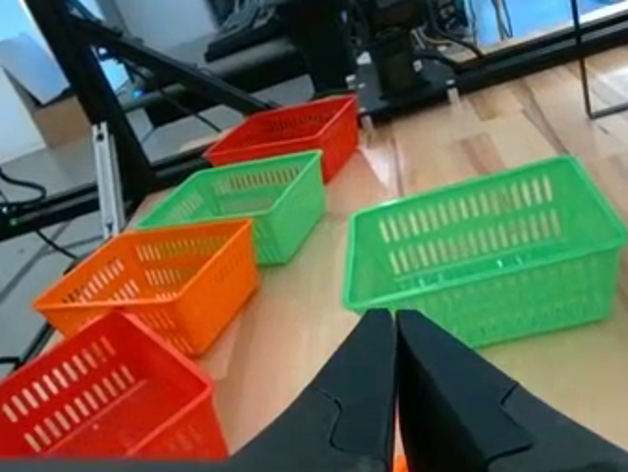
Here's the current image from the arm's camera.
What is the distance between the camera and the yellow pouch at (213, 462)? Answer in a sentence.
I can't spot any yellow pouch.

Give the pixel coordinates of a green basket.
(485, 252)

